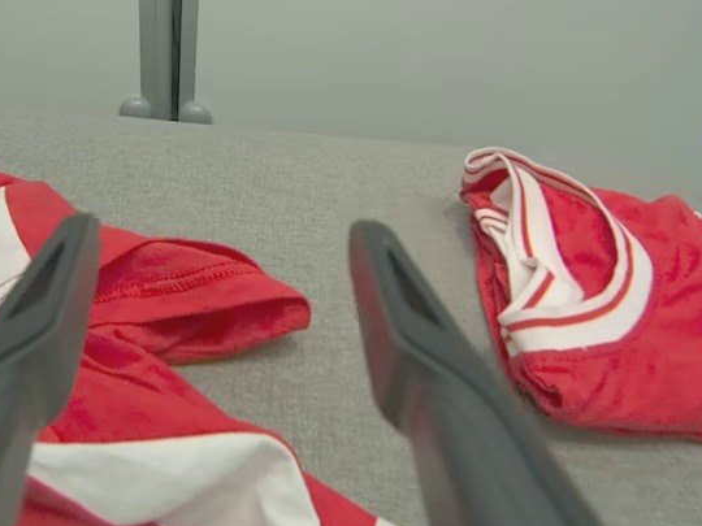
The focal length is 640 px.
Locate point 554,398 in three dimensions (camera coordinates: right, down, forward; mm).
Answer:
(71, 47, 250)

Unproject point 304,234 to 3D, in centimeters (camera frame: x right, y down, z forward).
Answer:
(-2.5, -1.6, 33.5)

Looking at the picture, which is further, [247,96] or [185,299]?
[247,96]

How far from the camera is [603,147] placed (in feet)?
2.530

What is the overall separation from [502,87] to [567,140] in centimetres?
10.5

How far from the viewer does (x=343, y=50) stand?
0.682 m

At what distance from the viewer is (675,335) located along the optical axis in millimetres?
290

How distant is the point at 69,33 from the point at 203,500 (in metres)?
0.626

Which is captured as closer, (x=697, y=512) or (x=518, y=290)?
(x=697, y=512)

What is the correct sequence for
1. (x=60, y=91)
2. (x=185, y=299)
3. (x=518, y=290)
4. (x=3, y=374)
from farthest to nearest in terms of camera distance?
1. (x=60, y=91)
2. (x=518, y=290)
3. (x=185, y=299)
4. (x=3, y=374)

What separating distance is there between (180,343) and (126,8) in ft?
1.726

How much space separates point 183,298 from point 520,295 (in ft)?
0.452

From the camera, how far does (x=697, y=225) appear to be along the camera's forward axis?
362mm

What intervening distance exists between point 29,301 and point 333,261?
0.241 metres

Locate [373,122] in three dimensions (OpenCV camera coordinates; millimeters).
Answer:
(25, -163, 738)

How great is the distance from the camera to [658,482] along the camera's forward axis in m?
0.260

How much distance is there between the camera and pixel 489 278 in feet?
1.072

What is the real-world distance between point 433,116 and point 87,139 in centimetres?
44.8

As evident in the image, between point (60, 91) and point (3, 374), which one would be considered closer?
point (3, 374)

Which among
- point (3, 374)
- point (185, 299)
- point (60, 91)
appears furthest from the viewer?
point (60, 91)

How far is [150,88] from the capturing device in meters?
0.695

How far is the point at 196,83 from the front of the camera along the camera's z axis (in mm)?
697

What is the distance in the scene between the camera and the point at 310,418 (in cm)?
24.5
